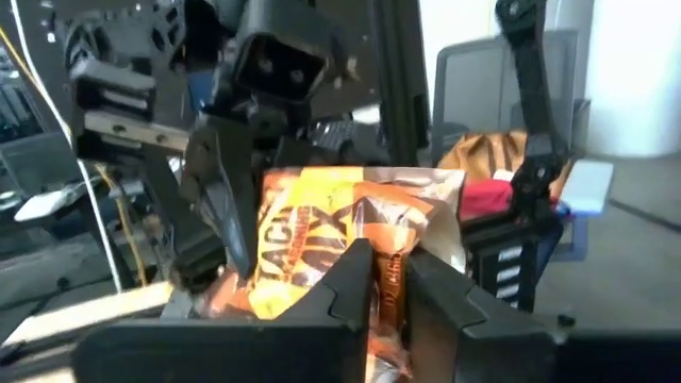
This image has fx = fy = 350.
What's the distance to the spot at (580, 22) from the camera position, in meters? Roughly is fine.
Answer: 2.28 m
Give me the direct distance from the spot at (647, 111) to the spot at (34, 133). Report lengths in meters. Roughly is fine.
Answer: 4.56 m
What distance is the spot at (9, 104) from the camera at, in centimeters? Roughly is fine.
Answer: 260 cm
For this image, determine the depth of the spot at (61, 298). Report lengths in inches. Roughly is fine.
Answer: 90 in
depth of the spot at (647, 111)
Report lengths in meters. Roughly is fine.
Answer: 2.38 m
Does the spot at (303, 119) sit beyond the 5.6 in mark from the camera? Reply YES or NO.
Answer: YES
